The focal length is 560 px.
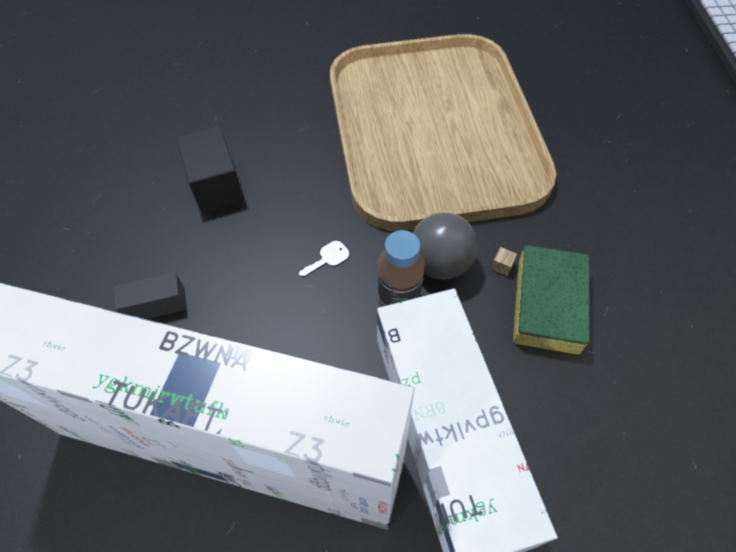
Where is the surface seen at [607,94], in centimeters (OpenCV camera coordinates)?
(30.5, -23.1, 71.7)

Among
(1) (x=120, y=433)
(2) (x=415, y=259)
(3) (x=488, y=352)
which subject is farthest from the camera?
(3) (x=488, y=352)

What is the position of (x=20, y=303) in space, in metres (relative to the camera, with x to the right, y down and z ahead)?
(-0.223, 0.017, 0.362)

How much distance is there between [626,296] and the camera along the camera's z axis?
56.5cm

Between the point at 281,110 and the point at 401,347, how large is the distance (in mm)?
387

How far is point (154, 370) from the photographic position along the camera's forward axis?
0.336 metres

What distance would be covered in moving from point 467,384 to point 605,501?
15.5cm

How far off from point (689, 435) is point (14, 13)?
1013 millimetres

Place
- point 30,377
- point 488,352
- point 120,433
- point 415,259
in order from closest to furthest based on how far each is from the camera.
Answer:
point 30,377, point 120,433, point 415,259, point 488,352

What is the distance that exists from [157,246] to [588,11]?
0.673 m

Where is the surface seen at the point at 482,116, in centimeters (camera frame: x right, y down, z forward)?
(14.1, -19.7, 69.6)

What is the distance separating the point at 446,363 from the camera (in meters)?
0.459

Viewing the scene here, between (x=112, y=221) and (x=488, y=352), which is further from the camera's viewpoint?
(x=112, y=221)

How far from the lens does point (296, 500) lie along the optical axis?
0.457 meters

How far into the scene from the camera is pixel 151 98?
2.384ft

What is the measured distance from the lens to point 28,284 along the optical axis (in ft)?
1.917

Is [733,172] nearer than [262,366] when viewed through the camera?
No

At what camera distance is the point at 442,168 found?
653 mm

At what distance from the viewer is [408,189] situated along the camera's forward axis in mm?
638

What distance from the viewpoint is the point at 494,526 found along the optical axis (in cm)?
39.5

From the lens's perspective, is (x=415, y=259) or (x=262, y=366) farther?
(x=415, y=259)

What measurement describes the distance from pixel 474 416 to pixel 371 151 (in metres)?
0.355

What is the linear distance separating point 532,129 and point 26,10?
29.46 inches
